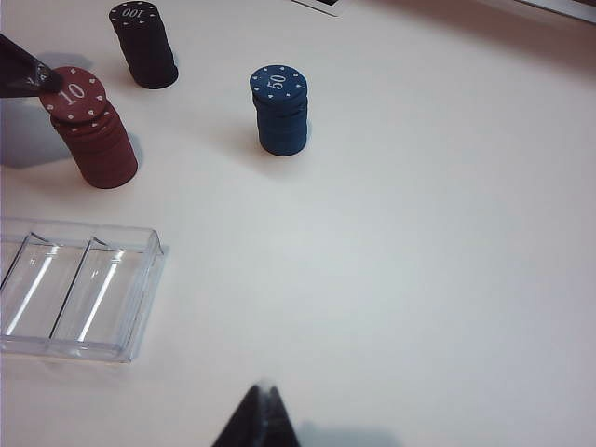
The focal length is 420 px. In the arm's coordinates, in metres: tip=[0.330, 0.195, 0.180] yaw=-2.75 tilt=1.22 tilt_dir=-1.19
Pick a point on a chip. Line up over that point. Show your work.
Chip: at (74, 90)
Where the gripper would land: below the image
Error right in the image ≈ -0.142 m
Error up in the image ≈ 0.205 m
Image right, in the arm's axes = (cos(yaw), sin(yaw)) = (cos(-2.75), sin(-2.75)) = (-0.924, -0.382)
Image up, in the arm's axes = (-sin(yaw), cos(yaw)) = (0.382, -0.924)
Move = error right · image right + error up · image up = -0.142 · (-0.924, -0.382) + 0.205 · (0.382, -0.924) = (0.210, -0.135) m
Goal = tip + move = (0.330, 0.195) + (0.210, -0.135) = (0.540, 0.060) m
Distance to move = √(0.210² + (-0.135)²) = 0.250 m
Already lined up (within 0.02 m)? 0.250 ≥ 0.02, so no
